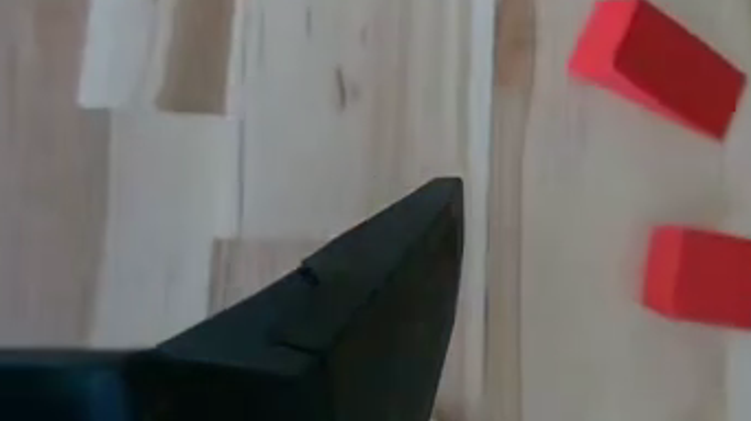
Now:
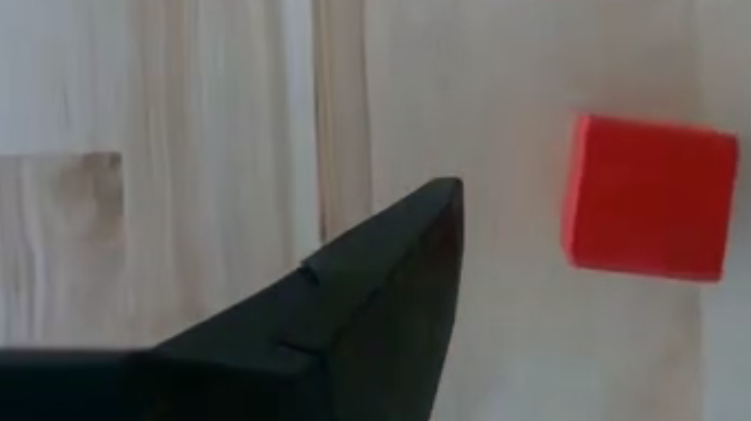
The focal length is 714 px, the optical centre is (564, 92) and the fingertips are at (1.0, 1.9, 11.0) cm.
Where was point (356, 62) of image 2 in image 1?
[515, 191]
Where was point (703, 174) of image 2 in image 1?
[749, 264]
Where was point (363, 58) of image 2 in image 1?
[520, 188]
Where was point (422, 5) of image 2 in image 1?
[561, 155]
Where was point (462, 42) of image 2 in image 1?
[583, 180]
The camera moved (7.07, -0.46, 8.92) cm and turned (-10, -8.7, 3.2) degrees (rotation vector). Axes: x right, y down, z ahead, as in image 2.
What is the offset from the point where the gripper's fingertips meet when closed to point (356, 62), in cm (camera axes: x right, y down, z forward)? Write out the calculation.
In image 1: (515, 191)
Lens distortion: small
Corrected for the turn = (515, 191) rotated by (10, 8.7, -3.2) degrees = (626, 65)
Shift in x = 626 - 356 = 270 px
Pixels from centre = 626 - 564 = 62 px
Depth = (focal length × move right - pixels from centre × move ahead) / shift = (714 × 7.07 - 62 × 8.92) / 270 = (5047.98 - 553.04) / 270 = 4494.94 / 270 = 16.6 cm
Right of the camera = (x - centre x) × depth / focal length = (356 - 564) × 16.6 / 714 = -4.8 cm
Down from the camera = (y - centre y) × depth / focal length = (62 - 92) × 16.6 / 714 = -0.7 cm
From the fingertips = (right, down, depth) - fingertips = (-4.8, -0.7, 16.6) - (1.0, 1.9, 11.0) = (-5.8, -2.6, 5.6) cm
Is that point where the fingertips would close? no
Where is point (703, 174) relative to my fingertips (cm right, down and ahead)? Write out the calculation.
In image 1: (749, 264)
Lens distortion: small
Corrected for the turn = (749, 264) rotated by (10, 8.7, -3.2) degrees = (870, 128)
Shift in x = 870 - 703 = 167 px
Pixels from centre = 870 - 564 = 306 px
Depth = (focal length × move right - pixels from centre × move ahead) / shift = (714 × 7.07 - 306 × 8.92) / 167 = (5047.98 - 2729.52) / 167 = 2318.46 / 167 = 13.9 cm
Right of the camera = (x - centre x) × depth / focal length = (703 - 564) × 13.9 / 714 = 2.7 cm
Down from the camera = (y - centre y) × depth / focal length = (174 - 92) × 13.9 / 714 = 1.6 cm
From the fingertips = (right, down, depth) - fingertips = (2.7, 1.6, 13.9) - (1.0, 1.9, 11.0) = (1.7, -0.3, 2.9) cm
Is that point where the fingertips would close? no
